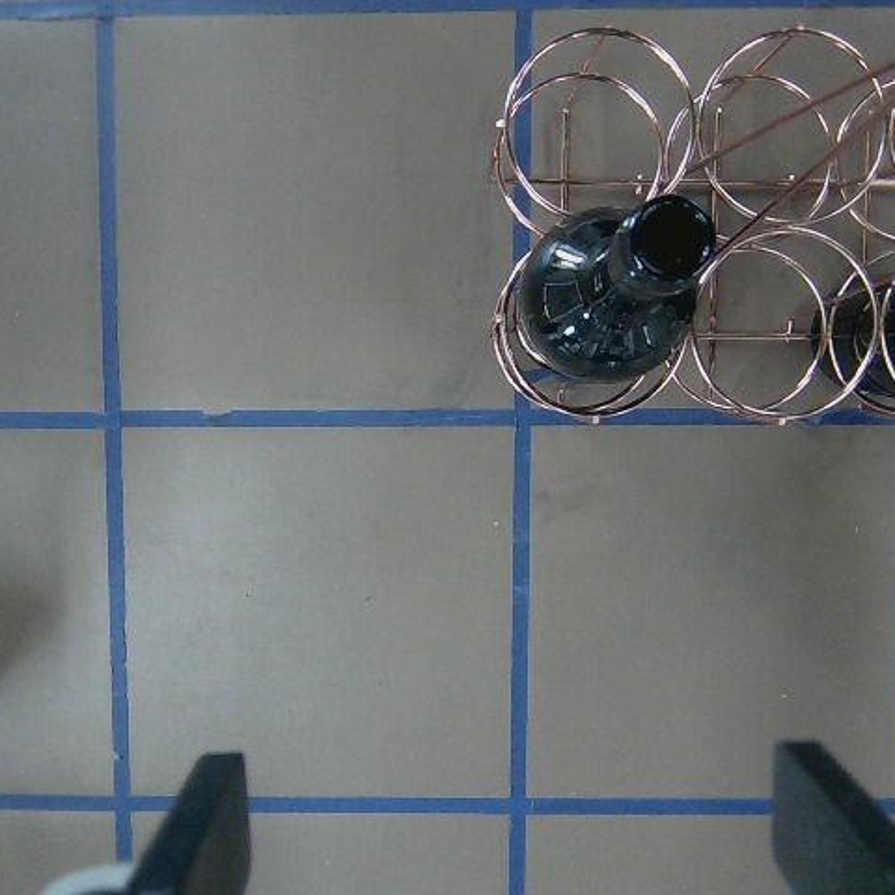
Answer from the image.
**Question:** How far is it from the fingertips to the bottle at [629, 325]? Answer in centimeters.
**Answer:** About 20.4 cm.

